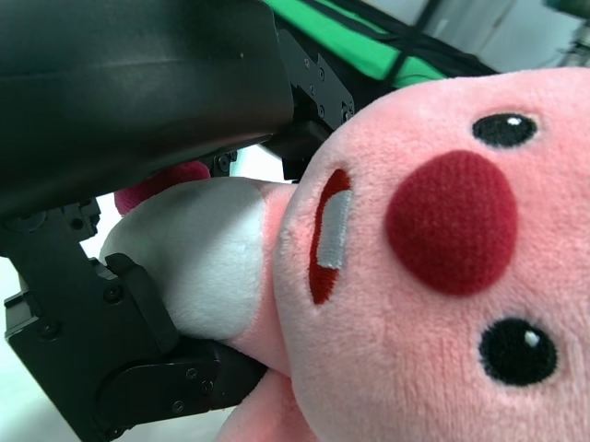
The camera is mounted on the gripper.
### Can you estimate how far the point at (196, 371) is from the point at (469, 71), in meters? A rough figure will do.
0.99 m

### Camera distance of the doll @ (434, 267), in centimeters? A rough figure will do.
7 cm

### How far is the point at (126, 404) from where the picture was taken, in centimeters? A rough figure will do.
8 cm

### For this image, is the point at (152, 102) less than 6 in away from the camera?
yep

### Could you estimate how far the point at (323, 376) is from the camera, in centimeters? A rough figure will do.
7 cm

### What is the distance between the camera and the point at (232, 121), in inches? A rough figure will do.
3 in

